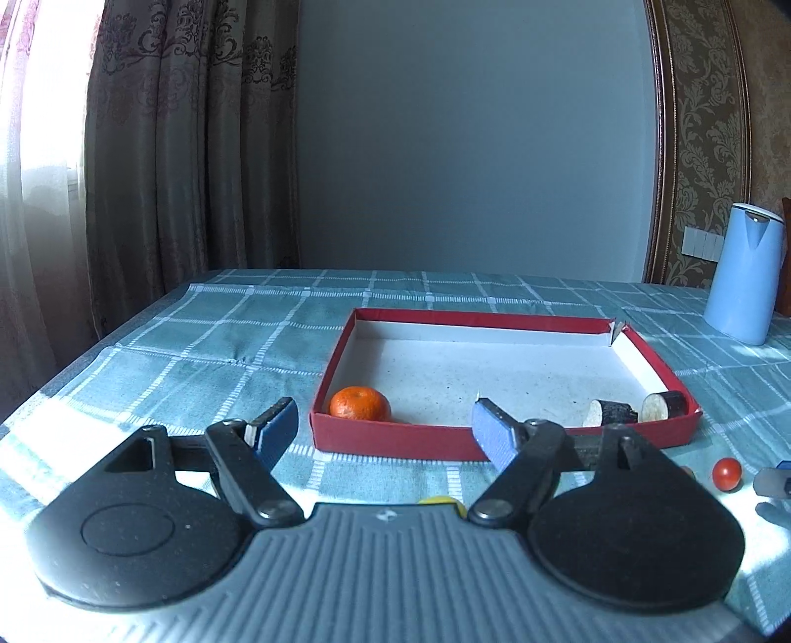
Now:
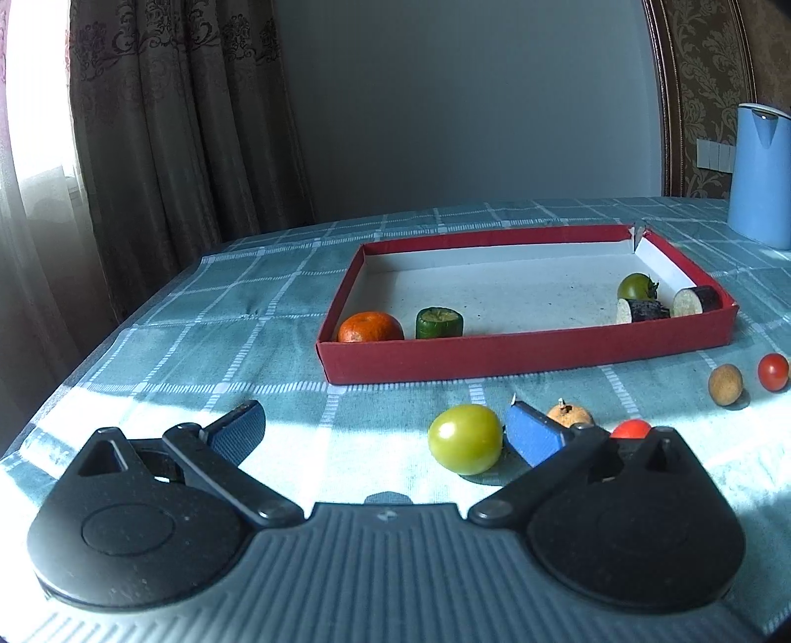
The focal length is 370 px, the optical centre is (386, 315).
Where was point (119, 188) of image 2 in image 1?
[117, 191]
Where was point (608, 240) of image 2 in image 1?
[588, 332]
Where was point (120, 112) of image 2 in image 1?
[132, 114]
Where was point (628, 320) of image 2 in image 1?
[598, 421]
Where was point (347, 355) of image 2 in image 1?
[338, 428]
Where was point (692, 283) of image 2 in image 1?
[662, 385]
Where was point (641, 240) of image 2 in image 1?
[619, 335]
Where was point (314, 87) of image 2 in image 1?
[322, 124]
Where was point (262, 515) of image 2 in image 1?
on the gripper
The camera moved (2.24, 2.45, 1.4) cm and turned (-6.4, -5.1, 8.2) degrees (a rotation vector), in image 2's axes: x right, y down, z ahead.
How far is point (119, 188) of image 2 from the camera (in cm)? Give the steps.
Same point in image 1: (117, 191)
Lens distortion: too large to triangulate
Estimated depth ≈ 64.1 cm
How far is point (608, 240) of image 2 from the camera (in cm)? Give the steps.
Same point in image 1: (588, 332)
Lens distortion: too large to triangulate
Estimated depth ≈ 34.6 cm
